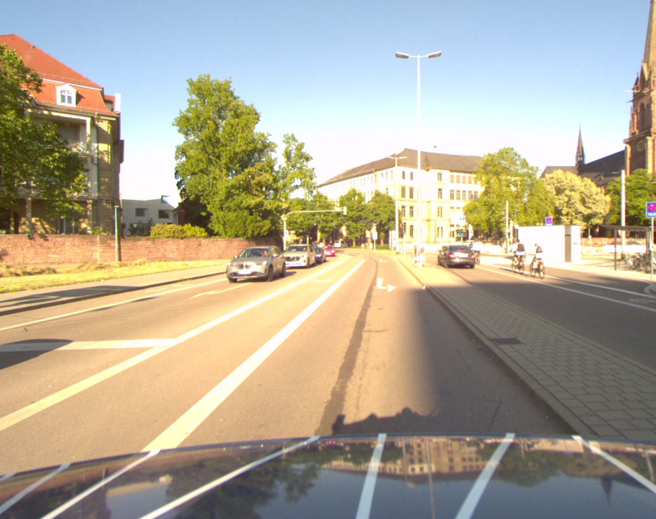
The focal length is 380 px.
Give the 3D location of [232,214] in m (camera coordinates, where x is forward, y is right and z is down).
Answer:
(43.95, -10.12, -4.98)

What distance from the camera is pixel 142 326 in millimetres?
9233

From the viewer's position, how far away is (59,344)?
792 cm

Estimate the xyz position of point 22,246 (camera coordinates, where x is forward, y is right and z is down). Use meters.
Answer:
(31.03, -21.64, -1.00)

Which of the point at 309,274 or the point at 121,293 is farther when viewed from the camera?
the point at 309,274

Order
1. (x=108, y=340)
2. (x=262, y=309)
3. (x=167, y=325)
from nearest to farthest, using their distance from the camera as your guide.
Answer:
(x=108, y=340), (x=167, y=325), (x=262, y=309)

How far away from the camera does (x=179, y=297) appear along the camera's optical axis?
45.7ft

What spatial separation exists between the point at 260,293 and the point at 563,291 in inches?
410

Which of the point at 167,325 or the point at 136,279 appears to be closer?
the point at 167,325

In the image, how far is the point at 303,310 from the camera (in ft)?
32.6

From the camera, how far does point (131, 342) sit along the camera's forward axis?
25.3 ft

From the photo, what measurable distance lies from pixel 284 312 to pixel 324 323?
1962mm

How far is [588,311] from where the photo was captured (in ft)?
26.6

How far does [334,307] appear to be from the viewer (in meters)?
10.2

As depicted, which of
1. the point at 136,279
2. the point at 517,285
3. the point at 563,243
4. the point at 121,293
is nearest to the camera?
the point at 517,285

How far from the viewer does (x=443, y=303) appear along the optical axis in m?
9.04

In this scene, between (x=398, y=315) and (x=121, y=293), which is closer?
(x=398, y=315)

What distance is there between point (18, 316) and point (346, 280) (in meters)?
10.7

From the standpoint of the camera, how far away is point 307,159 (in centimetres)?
4908

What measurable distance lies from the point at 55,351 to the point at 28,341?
4.46ft

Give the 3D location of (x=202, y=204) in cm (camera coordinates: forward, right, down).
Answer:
(6437, -1944, -900)

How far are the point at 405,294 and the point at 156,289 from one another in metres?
10.8

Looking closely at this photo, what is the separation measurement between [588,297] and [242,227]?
36.9 m
